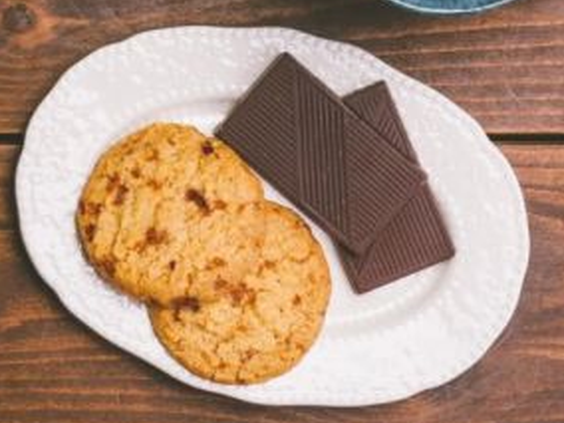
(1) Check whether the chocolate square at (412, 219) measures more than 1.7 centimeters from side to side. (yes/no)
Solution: yes
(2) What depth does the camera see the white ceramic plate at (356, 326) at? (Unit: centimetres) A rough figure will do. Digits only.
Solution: 62
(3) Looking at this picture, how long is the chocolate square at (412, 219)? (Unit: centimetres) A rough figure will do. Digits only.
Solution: 7
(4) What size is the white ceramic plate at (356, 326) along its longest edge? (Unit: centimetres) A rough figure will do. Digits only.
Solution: 18
